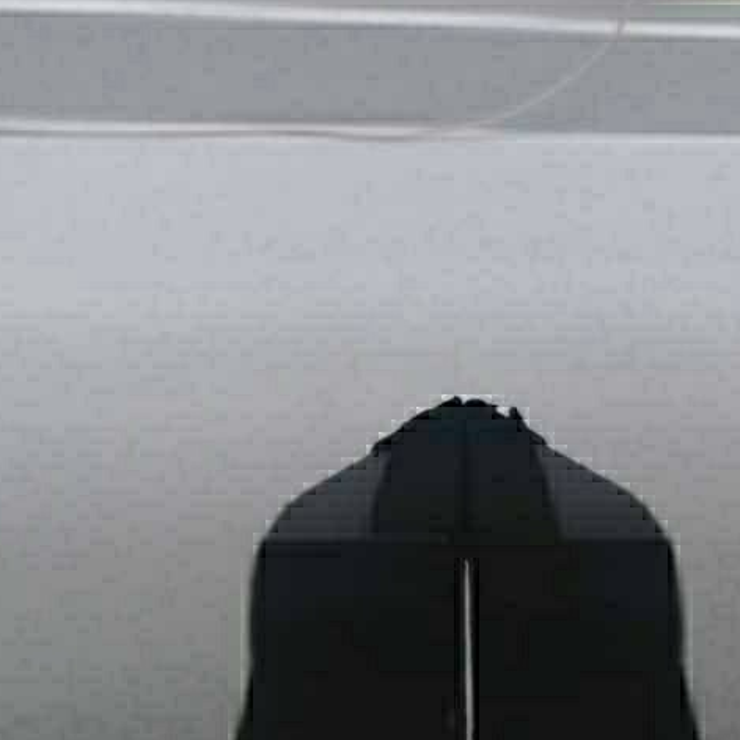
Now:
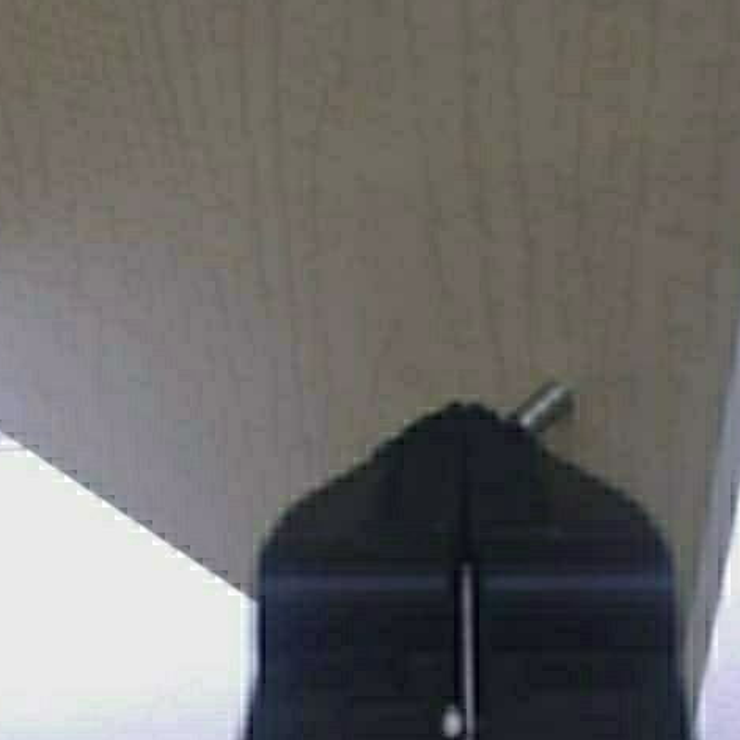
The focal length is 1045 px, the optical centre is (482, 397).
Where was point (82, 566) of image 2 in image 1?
out of view
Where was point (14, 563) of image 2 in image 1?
out of view
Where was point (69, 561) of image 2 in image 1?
out of view
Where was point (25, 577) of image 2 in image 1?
out of view
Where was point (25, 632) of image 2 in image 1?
out of view
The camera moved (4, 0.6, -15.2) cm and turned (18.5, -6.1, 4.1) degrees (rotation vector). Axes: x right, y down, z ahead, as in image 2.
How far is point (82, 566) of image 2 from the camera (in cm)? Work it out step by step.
Same point in image 1: out of view, so can't triangulate
Estimated depth ≈ 79.3 cm
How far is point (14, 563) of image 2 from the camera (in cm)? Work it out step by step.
Same point in image 1: out of view, so can't triangulate
Estimated depth ≈ 79.4 cm
